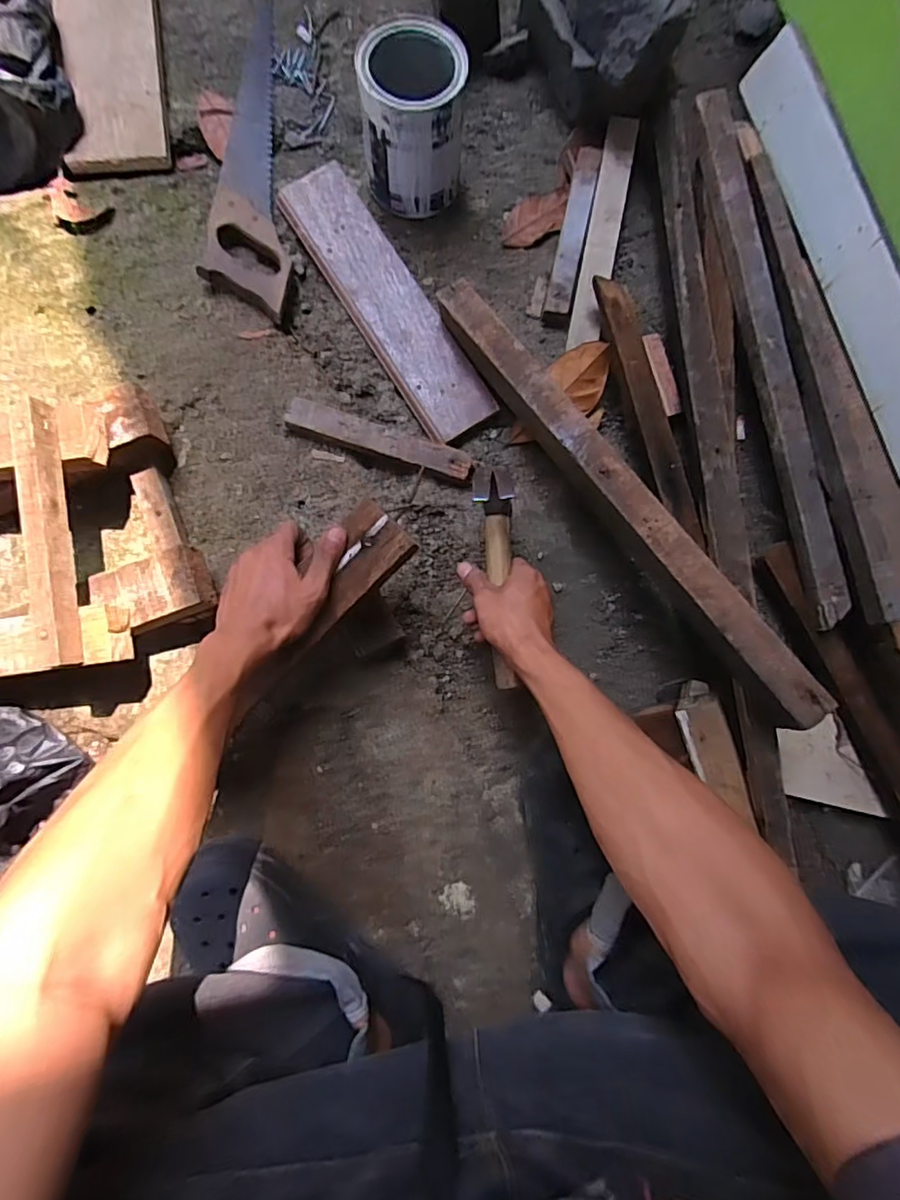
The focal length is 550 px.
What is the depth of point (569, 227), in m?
0.64
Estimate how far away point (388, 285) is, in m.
0.62
